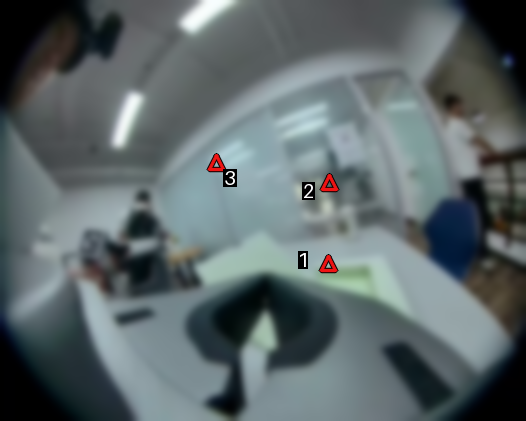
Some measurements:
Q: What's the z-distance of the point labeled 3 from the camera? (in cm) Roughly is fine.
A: Around 175 cm
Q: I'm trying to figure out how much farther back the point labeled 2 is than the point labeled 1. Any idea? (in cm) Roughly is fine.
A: Around 80 cm
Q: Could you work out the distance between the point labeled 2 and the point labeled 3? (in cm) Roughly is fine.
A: Around 158 cm
